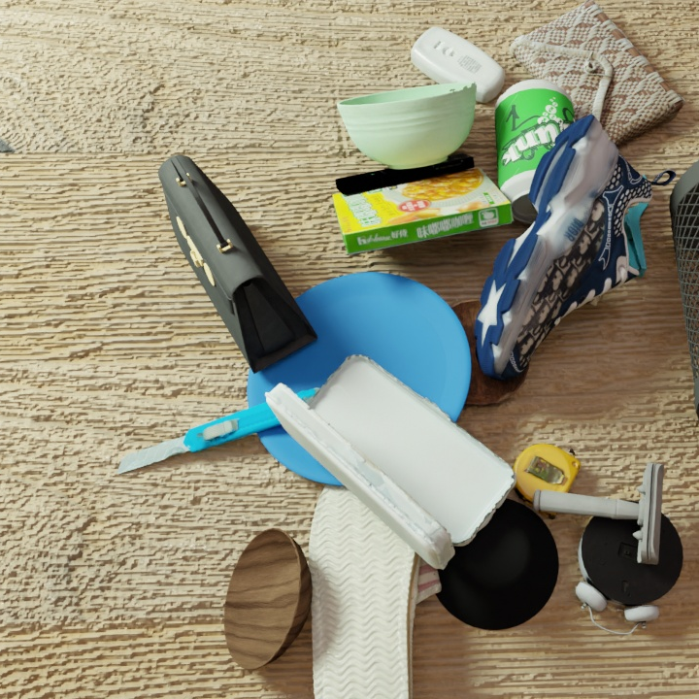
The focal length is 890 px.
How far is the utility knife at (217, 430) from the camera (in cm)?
85.4
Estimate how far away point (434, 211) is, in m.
0.909
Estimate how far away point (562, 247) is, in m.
0.821
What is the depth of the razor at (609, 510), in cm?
81.2
